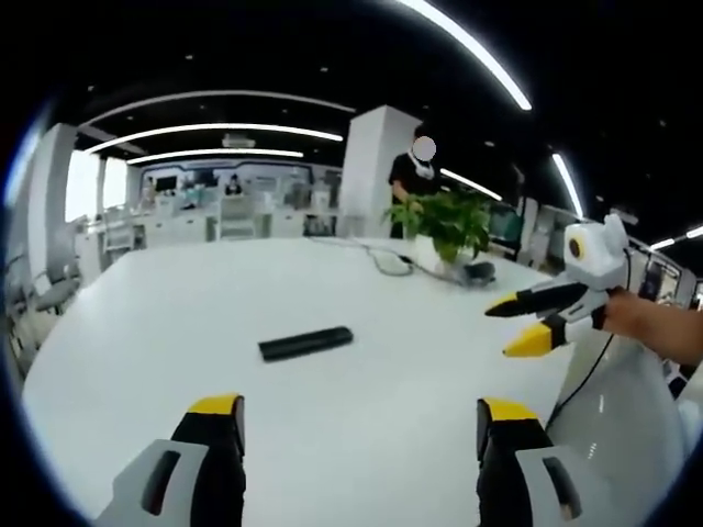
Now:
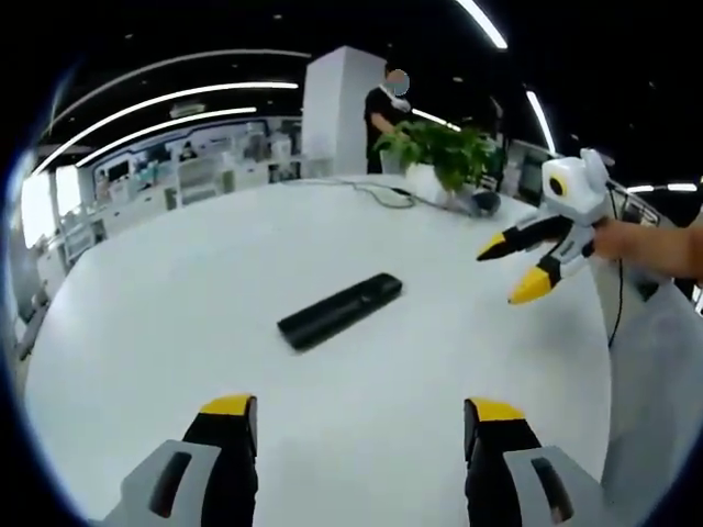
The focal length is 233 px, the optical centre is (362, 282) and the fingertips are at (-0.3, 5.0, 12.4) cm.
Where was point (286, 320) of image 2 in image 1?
[267, 342]
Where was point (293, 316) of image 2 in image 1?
[271, 341]
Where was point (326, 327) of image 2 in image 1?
[292, 352]
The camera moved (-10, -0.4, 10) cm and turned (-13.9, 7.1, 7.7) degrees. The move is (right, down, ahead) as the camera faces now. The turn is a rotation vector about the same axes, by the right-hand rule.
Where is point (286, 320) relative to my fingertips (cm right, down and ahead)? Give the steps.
Match in image 1: (267, 342)
Lens distortion: too large to triangulate
Estimated depth: about 21.2 cm
Right of the camera: about -7.3 cm
Down from the camera: about 3.6 cm
Offset = (right, down, depth) - fingertips = (-7.3, 3.6, 21.2) - (-0.3, 5.0, 12.4) = (-7.0, -1.4, 8.8) cm
Between the fingers? no
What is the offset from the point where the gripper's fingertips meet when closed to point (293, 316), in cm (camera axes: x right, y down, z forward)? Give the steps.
Match in image 1: (271, 341)
Lens distortion: too large to triangulate
Estimated depth: about 21.6 cm
Right of the camera: about -6.7 cm
Down from the camera: about 3.3 cm
Offset = (right, down, depth) - fingertips = (-6.7, 3.3, 21.6) - (-0.3, 5.0, 12.4) = (-6.4, -1.7, 9.2) cm
Between the fingers? no
